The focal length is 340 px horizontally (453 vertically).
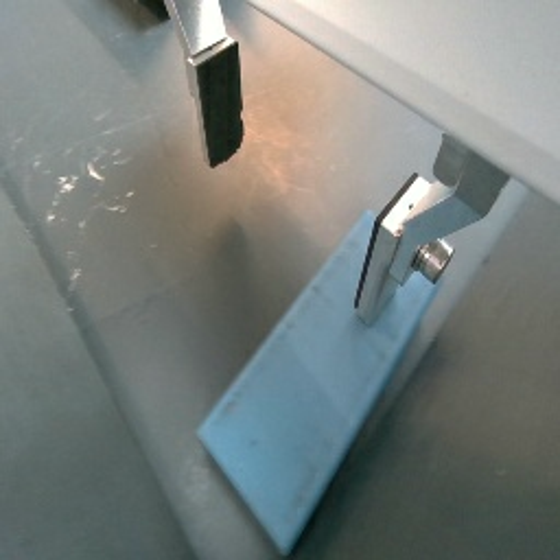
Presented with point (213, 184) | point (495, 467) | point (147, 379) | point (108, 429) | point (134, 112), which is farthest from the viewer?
point (134, 112)

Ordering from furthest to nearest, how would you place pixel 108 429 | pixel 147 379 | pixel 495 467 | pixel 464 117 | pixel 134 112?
pixel 134 112, pixel 147 379, pixel 108 429, pixel 495 467, pixel 464 117

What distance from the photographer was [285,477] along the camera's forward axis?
4.19 inches

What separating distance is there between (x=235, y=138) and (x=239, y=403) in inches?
4.21

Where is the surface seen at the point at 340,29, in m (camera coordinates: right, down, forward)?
(0.014, -0.041, 0.073)

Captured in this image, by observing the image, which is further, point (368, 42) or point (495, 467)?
point (495, 467)

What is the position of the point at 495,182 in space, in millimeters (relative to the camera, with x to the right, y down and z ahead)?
(53, -17, 80)

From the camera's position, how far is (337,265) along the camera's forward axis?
139 millimetres

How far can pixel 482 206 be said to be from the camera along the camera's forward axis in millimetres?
85

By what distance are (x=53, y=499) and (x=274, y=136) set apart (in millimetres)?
170

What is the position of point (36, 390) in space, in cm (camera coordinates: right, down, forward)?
(-8.0, 2.8, 11.4)

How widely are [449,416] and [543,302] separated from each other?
0.050 metres

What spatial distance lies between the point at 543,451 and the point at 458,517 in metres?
0.026

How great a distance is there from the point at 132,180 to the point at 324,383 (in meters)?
0.138

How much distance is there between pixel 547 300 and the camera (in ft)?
0.407

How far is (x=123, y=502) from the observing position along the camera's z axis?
0.355ft

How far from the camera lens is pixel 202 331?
0.154 meters

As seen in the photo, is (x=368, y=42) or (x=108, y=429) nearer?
(x=368, y=42)

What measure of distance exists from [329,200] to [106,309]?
120mm

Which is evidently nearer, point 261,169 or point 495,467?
point 495,467

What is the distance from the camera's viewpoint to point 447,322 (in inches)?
5.89

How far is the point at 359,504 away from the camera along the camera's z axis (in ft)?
0.366

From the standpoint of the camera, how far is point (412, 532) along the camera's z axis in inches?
3.73
